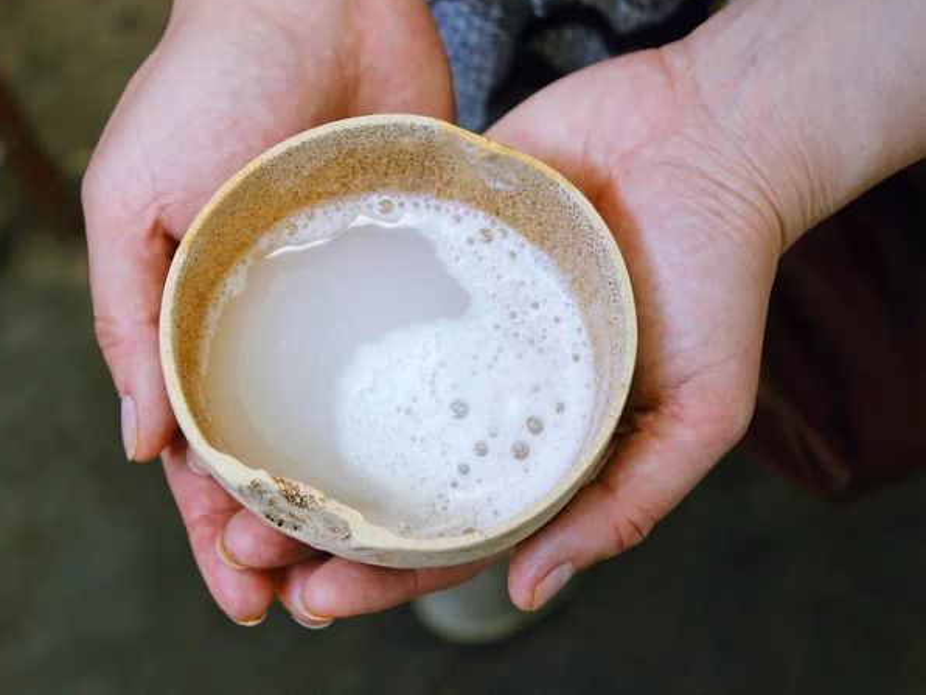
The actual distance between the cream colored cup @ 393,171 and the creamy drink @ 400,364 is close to 5.0 centimetres.
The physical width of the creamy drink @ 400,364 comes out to 9.8 centimetres.
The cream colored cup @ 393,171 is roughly 11.2 centimetres across.
